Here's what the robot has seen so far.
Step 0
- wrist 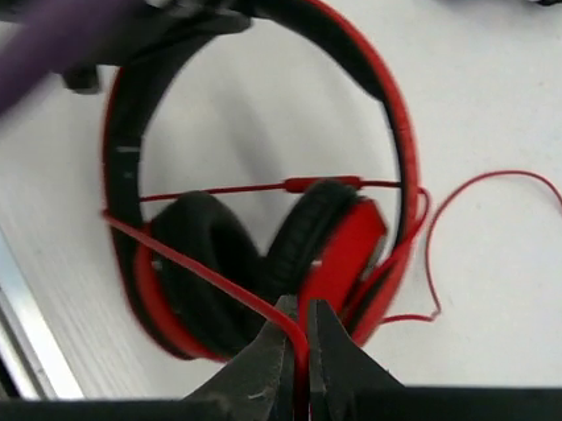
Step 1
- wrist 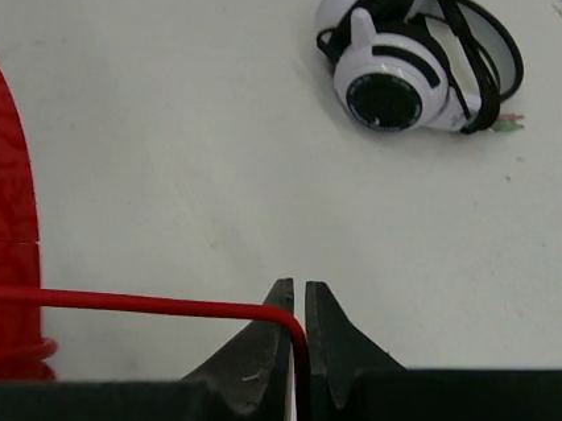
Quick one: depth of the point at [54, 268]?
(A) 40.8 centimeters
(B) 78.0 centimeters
A

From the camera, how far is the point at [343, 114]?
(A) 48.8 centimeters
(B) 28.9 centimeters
A

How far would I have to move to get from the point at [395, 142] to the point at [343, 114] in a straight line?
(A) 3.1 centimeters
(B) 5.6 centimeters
B

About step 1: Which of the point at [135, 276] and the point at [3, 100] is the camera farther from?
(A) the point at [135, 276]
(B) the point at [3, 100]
A

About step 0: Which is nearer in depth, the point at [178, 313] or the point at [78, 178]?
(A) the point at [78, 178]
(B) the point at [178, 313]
B

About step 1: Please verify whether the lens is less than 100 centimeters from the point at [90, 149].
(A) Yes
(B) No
A

